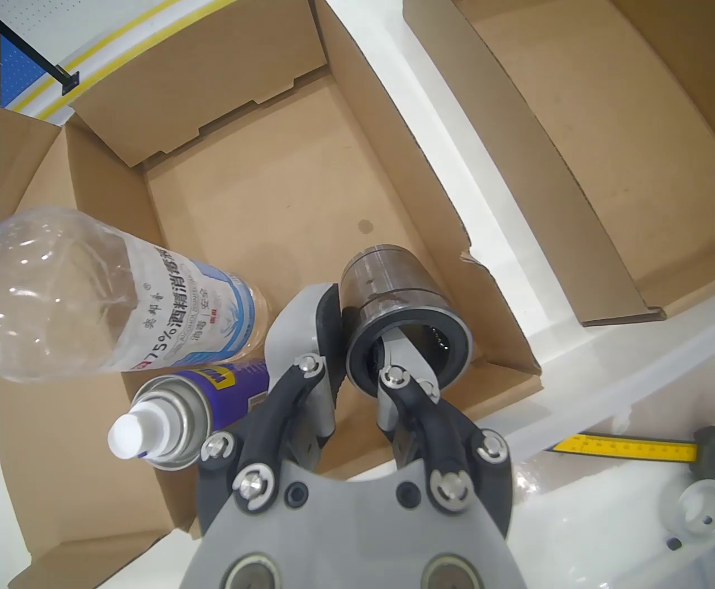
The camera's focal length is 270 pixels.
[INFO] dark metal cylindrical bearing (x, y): <397, 290>
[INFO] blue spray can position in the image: <166, 425>
